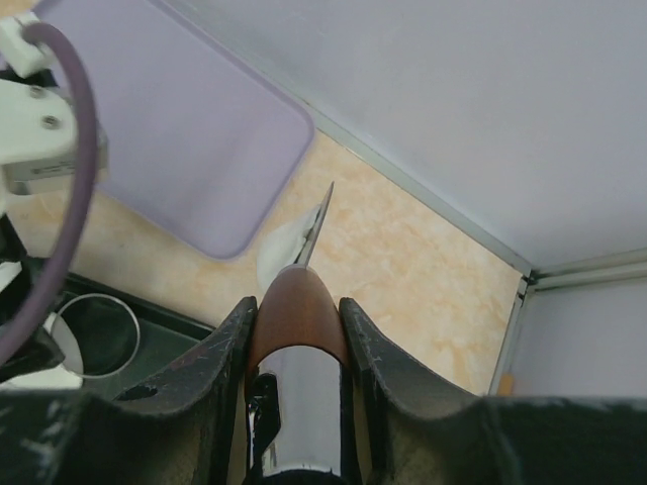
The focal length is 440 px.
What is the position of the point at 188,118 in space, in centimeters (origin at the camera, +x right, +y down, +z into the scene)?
(-14.7, -13.5, 47.3)

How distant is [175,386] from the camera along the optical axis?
0.244ft

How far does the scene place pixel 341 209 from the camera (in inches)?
20.92

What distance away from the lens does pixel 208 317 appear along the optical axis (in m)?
0.440

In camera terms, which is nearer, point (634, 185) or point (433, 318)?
point (634, 185)

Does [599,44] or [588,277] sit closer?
[599,44]

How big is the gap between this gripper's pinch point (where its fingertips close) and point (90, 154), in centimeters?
11.8

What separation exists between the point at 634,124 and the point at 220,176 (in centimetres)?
40.6

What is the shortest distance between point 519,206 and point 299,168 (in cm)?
28.7

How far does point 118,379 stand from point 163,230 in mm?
147

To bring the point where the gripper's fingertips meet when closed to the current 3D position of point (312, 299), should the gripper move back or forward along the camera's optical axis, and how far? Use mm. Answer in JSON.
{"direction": "back", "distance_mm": 23}

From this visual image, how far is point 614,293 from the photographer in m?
0.562

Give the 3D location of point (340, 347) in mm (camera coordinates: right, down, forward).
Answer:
(4, 25, 105)

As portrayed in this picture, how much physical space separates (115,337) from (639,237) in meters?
0.592

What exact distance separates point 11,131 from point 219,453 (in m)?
0.167

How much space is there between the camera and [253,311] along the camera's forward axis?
4.90 inches

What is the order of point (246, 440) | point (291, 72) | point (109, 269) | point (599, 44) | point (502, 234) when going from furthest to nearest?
1. point (502, 234)
2. point (291, 72)
3. point (109, 269)
4. point (599, 44)
5. point (246, 440)

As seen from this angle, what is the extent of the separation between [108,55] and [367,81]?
280 millimetres

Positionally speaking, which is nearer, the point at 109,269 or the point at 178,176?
the point at 109,269

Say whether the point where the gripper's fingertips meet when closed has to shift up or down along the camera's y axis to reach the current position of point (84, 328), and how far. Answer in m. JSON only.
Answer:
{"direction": "down", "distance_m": 0.057}

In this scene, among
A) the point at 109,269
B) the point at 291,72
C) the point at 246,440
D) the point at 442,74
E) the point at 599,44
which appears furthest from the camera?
the point at 291,72

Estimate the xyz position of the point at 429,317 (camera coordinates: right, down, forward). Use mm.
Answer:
(132, 94, 550)

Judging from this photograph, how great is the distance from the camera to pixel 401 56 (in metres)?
0.450

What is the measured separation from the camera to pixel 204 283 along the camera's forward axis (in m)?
0.446

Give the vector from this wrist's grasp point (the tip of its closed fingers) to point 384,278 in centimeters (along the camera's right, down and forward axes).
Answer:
(8.1, 2.2, 38.6)

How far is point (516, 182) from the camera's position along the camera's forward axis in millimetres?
532

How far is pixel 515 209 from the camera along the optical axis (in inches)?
22.66
